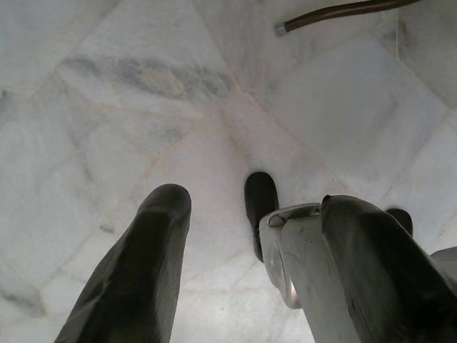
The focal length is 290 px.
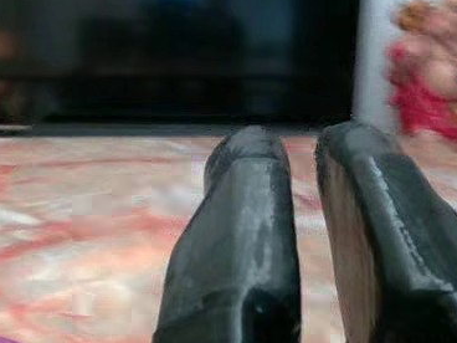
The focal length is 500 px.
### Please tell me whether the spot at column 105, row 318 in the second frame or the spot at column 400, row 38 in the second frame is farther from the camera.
the spot at column 400, row 38 in the second frame

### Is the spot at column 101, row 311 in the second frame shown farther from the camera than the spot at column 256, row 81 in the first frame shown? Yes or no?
no

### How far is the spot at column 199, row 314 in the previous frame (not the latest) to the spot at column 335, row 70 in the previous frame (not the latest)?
approx. 62.8 centimeters

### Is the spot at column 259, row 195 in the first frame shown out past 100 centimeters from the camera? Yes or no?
no

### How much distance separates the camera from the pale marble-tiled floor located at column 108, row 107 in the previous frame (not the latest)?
approx. 65.6 centimeters

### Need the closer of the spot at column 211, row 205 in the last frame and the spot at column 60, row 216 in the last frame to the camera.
the spot at column 211, row 205 in the last frame

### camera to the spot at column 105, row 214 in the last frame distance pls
approx. 59.2 centimeters

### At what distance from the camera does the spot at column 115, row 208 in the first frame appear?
approx. 65.4 centimeters

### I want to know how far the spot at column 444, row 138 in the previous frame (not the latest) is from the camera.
approx. 64.9 centimeters

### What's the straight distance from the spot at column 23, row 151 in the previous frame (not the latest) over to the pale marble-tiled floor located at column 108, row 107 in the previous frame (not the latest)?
approx. 22.3 centimeters

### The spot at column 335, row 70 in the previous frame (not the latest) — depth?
approx. 64.9 centimeters

